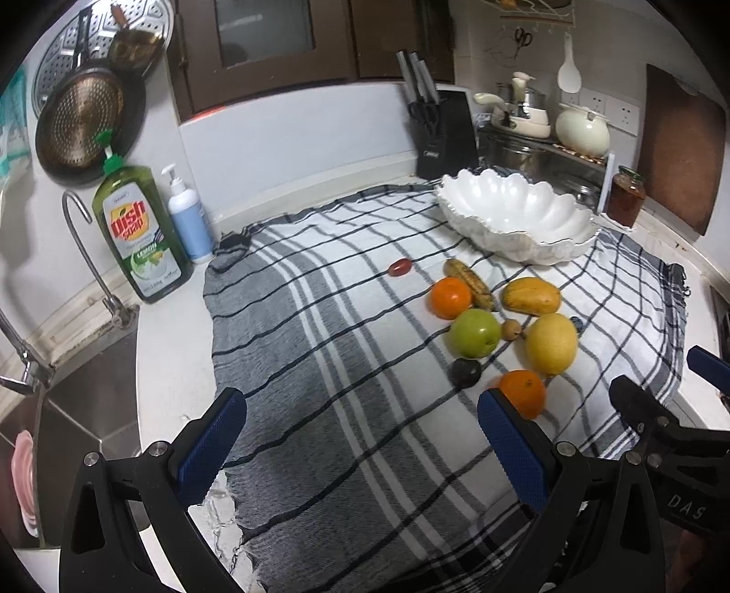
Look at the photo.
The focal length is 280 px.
Measured from the camera, pixel (374, 396) is 241 millimetres away.
Relative to the camera, pixel (569, 229) sits at a depth of 384 millimetres.
Along the camera's viewing axis, pixel (204, 429) is 74 millimetres out.
From where the picture was taken, pixel (162, 308) is about 370 millimetres away.
The segment joining pixel (228, 475) and pixel (459, 226) has a length of 404 millimetres.
Of pixel (228, 475) and pixel (459, 226), the more remote from the camera is pixel (459, 226).
The estimated depth of pixel (486, 261) from the camera is 364 millimetres.
